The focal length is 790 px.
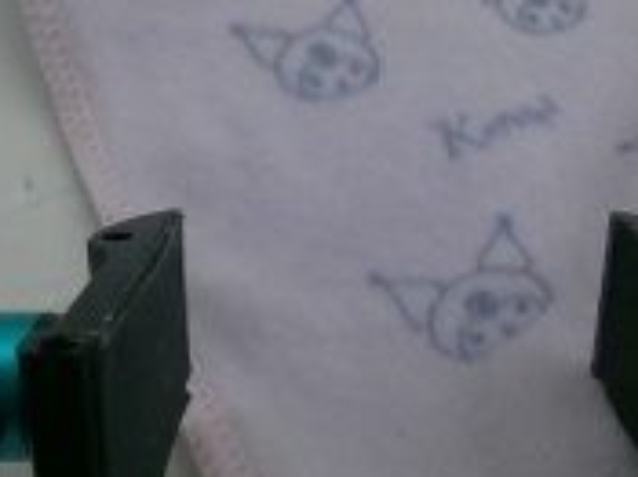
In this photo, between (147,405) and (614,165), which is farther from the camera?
(614,165)

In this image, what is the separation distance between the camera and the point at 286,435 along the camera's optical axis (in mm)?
96

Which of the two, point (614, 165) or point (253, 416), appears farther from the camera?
point (614, 165)

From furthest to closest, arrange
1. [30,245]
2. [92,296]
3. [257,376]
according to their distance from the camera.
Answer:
[30,245] > [257,376] > [92,296]

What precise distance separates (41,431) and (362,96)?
96mm

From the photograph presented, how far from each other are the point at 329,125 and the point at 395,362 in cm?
5.1

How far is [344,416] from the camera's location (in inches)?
3.89

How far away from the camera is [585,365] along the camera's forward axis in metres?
0.111

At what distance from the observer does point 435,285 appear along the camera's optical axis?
0.119m

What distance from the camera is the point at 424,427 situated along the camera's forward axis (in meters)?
0.100

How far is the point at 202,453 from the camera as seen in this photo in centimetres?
9.1

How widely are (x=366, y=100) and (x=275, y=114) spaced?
0.019m

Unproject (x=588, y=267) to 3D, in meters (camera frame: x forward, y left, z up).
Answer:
(0.127, -0.043, -0.005)

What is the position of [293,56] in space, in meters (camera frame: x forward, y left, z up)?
(0.154, 0.005, 0.035)

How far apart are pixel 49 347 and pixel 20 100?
0.276 feet

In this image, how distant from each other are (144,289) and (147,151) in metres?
0.053

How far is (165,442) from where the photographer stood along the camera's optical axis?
0.086 metres

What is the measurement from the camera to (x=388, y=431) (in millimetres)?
99

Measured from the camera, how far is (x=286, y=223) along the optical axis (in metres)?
0.123

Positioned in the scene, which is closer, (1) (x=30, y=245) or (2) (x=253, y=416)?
(2) (x=253, y=416)

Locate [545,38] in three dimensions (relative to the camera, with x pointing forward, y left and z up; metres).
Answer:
(0.169, -0.048, 0.043)

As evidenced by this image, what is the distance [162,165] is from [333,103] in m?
0.036

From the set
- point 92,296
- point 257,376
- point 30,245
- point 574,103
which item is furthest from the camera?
point 574,103
